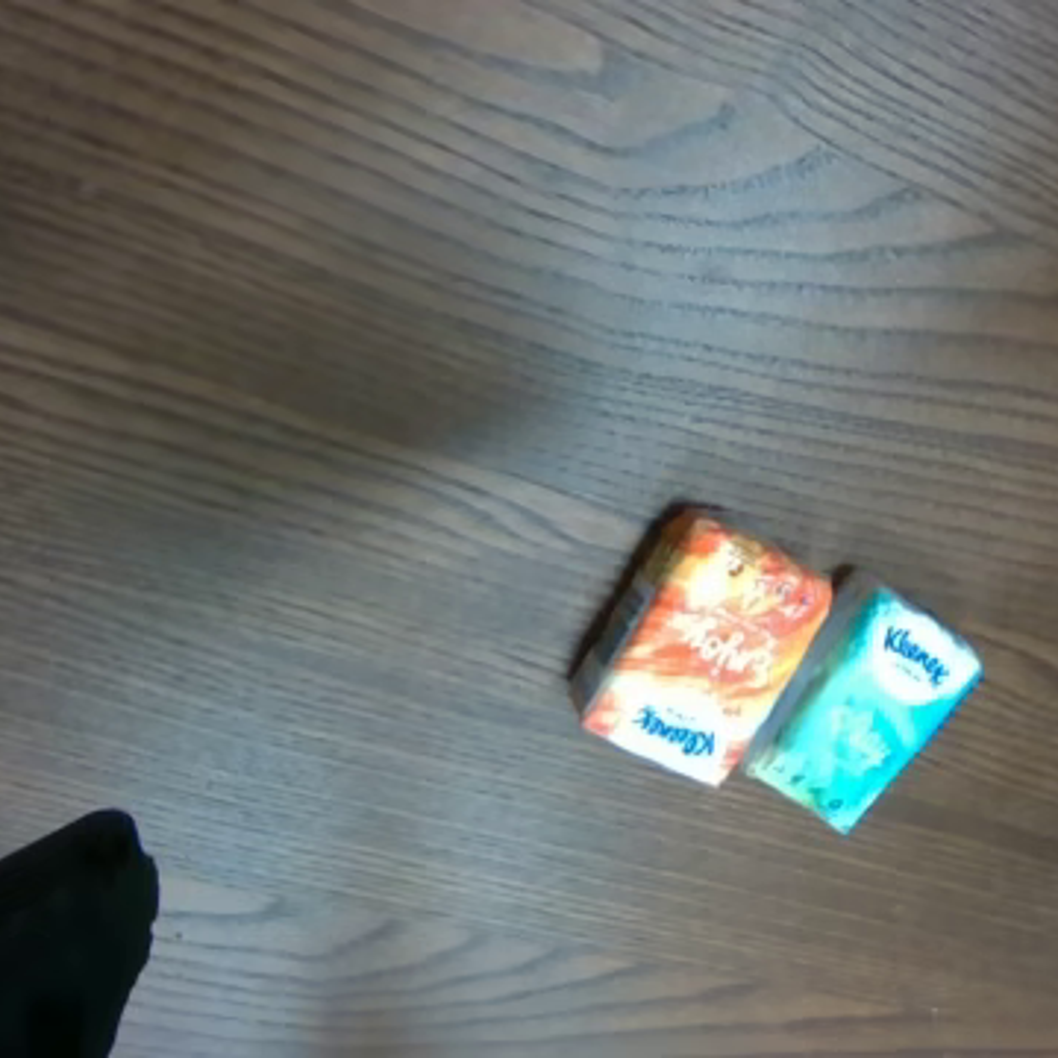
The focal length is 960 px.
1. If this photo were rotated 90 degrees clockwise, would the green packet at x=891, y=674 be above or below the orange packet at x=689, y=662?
below
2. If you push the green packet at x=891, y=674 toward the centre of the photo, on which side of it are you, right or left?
right
